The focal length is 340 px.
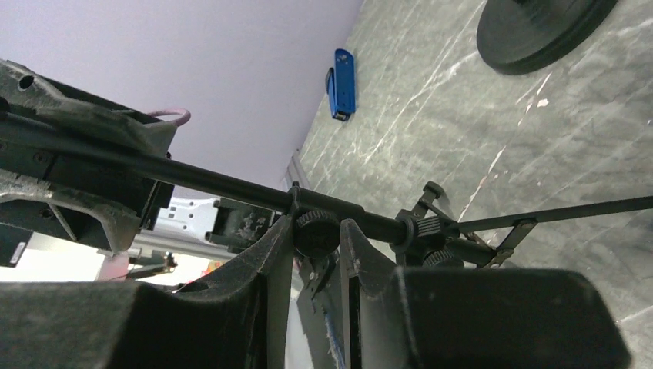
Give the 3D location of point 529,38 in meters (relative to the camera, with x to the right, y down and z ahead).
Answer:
(0.145, -0.106, 0.243)

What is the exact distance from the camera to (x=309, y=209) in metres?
0.153

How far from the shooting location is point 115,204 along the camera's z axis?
15.7cm

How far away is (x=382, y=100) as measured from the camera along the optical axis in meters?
0.463

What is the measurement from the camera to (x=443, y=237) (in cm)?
18.0

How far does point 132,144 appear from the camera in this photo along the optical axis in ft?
0.483

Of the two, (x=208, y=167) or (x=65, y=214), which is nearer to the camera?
(x=65, y=214)

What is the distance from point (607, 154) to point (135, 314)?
0.238 meters

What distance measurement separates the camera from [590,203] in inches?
7.49

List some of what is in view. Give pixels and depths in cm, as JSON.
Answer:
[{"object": "small ribbed knob", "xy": [317, 231], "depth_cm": 14.3}]

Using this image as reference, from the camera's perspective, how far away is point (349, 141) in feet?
1.718

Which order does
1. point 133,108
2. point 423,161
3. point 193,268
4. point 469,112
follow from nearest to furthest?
1. point 469,112
2. point 423,161
3. point 133,108
4. point 193,268

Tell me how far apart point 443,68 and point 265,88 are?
1.431 feet

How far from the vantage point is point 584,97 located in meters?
0.210

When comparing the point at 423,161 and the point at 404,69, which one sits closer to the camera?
the point at 423,161

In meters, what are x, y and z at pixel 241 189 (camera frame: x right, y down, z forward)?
(-0.045, 0.003, 0.164)

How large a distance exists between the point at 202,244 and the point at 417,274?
853 millimetres

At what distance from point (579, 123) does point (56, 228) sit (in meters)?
0.305
